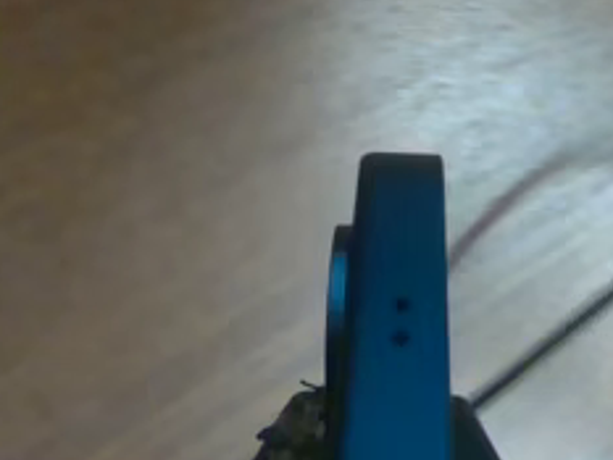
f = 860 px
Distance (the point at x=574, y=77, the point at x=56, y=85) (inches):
5.7
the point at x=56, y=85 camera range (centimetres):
16.6
